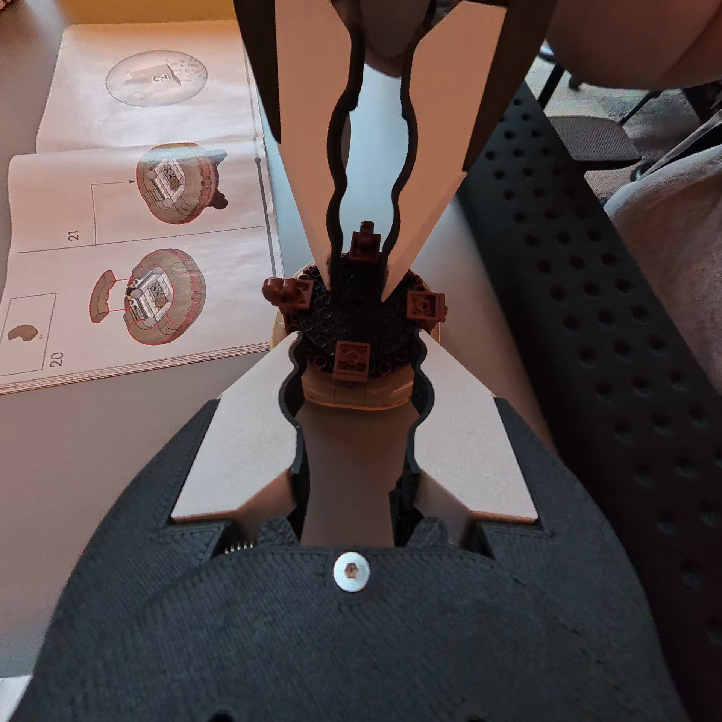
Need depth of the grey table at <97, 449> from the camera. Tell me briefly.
Roughly 16 centimetres.

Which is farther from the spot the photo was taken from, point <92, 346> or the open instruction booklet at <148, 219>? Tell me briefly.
The open instruction booklet at <148, 219> sits farther back.

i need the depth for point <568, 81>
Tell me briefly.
About 159 centimetres from the camera.

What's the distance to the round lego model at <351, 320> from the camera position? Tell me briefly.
Close to 15 centimetres.

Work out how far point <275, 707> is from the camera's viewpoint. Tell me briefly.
That's 4 centimetres.

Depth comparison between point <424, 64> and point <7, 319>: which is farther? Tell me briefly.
Point <7, 319> is the farther one.

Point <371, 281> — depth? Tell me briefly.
I'd say 16 centimetres.

